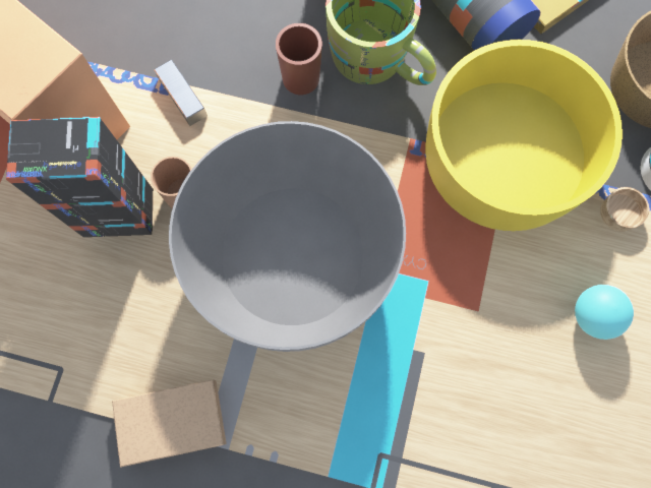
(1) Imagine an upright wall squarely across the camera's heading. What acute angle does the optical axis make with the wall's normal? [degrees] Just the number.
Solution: 75
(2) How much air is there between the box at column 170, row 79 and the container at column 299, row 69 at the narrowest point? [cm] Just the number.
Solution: 6.8
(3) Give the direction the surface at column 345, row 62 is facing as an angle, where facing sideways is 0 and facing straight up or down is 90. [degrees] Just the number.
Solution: 5
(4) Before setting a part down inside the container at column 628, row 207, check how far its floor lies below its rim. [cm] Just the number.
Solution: 1.1
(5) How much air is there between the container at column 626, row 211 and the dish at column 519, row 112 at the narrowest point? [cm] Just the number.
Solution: 1.6
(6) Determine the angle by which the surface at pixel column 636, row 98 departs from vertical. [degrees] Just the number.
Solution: 8
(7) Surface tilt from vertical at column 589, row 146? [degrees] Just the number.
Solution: 6
